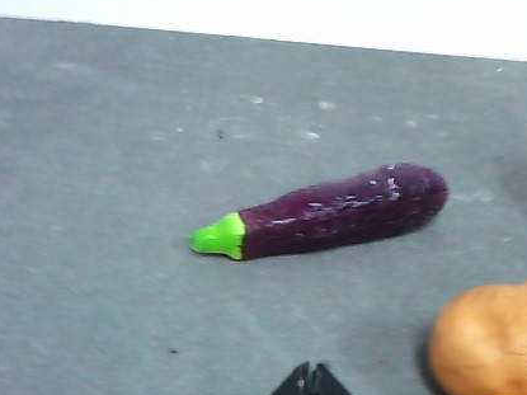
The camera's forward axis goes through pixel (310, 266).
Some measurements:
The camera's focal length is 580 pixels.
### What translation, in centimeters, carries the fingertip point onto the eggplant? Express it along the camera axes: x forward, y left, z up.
[21.9, -4.6, 6.7]

